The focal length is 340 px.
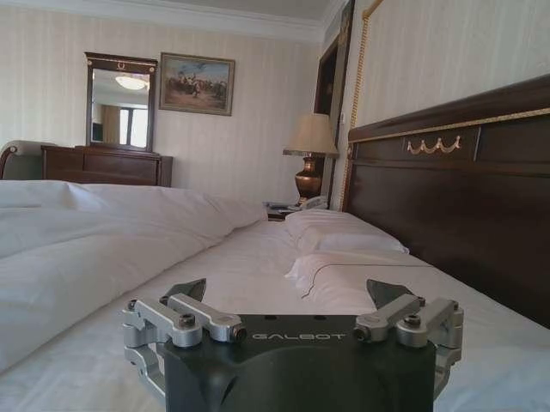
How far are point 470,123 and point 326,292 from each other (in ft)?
2.186

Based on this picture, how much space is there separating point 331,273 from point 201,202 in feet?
1.874

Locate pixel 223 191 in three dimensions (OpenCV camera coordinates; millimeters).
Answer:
(-547, -194, 3869)

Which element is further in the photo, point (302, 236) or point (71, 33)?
point (71, 33)

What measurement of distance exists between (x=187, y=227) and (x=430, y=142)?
2.975ft

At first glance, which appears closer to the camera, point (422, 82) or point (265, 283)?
point (265, 283)

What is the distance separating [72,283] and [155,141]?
3356 millimetres

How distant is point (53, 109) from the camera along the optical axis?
3.601 m

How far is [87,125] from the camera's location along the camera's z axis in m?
3.613

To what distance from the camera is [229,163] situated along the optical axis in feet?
12.551

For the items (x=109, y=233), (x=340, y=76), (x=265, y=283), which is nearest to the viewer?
(x=109, y=233)

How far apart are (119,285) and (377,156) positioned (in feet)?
4.478

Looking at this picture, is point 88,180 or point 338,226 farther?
point 88,180

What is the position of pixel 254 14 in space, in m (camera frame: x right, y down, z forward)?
(-0.179, -2.084, 3.569)

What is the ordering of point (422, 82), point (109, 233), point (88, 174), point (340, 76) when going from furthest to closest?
point (88, 174)
point (340, 76)
point (422, 82)
point (109, 233)

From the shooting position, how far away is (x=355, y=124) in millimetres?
2268

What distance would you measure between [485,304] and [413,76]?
112.4cm

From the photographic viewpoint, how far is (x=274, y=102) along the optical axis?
3.761m

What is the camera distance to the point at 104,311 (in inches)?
29.17

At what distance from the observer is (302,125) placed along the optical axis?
2532 millimetres

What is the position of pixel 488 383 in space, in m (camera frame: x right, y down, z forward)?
(0.307, 0.248, 0.472)

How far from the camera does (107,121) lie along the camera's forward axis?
363.0 cm

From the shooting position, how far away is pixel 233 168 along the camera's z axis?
12.590ft
